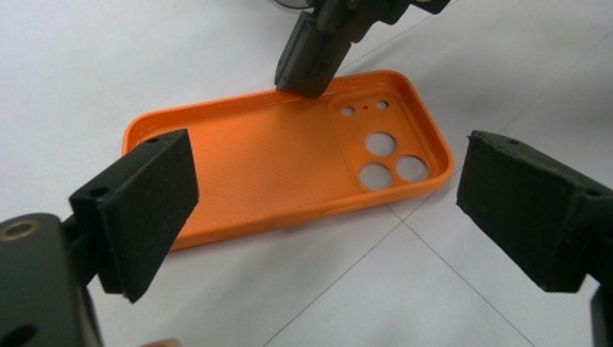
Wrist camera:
what depth is the case at (289, 164) at
A) 15.8 centimetres
B) 9.8 centimetres
-> A
Quick one: depth of the point at (566, 57)?
A) 20.8 centimetres
B) 13.9 centimetres
-> A
Which one is deeper in the image, the point at (185, 75) or the point at (414, 284)?
A) the point at (414, 284)
B) the point at (185, 75)
-> B
Please tell me the depth of the point at (162, 300) as seen from the camera.
A) 22.7 centimetres
B) 12.6 centimetres
-> B
i need the depth for the point at (430, 65)
A) 10.1 centimetres
B) 20.1 centimetres
-> B
If I'm looking through this camera, how far away is the point at (444, 148)?
A) 15.6 centimetres
B) 10.1 centimetres
-> A
How far back from the lens is the point at (247, 190)?
A) 15.1 centimetres
B) 10.3 centimetres
C) 21.9 centimetres
-> A
